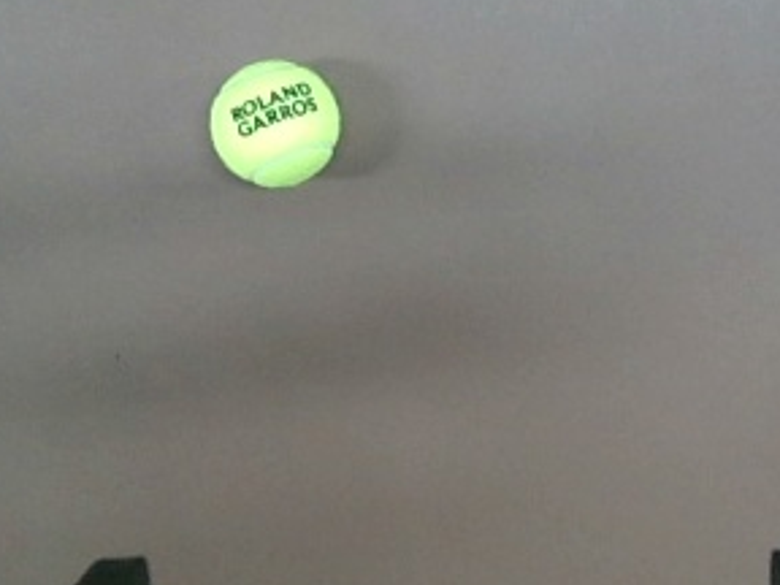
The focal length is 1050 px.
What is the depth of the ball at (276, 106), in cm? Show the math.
Actual span ≈ 6.7 cm
Opposite edges: (276, 60), (276, 188)
Span in the image = 188 - 60 = 128 px
Depth = focal length × actual span / span in the image = 1050 × 6.7 / 128 = 55.0 cm
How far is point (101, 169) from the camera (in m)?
0.600
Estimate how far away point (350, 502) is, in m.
0.636
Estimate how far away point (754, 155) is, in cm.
60.3
